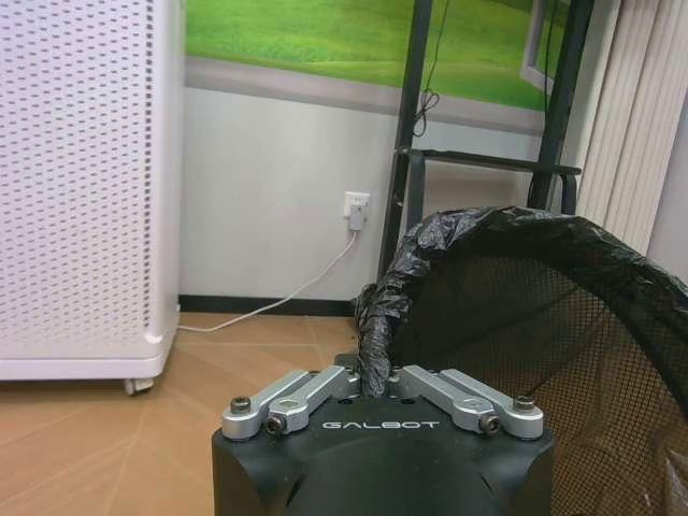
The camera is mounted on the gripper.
Using depth, how far is the spot at (371, 58) from the spot at (73, 37) in meters?
0.855

What's the depth to the spot at (57, 419) in meters?
0.796

Of the spot at (579, 20) and the spot at (73, 37), which is a longer way from the camera?
spot at (579, 20)

If you stretched a string from the spot at (163, 386) straight to the spot at (57, 419), how long would it be in meters?
0.208

Order the spot at (371, 58) and the spot at (127, 347) by distance to the camera: which is closest?
spot at (127, 347)

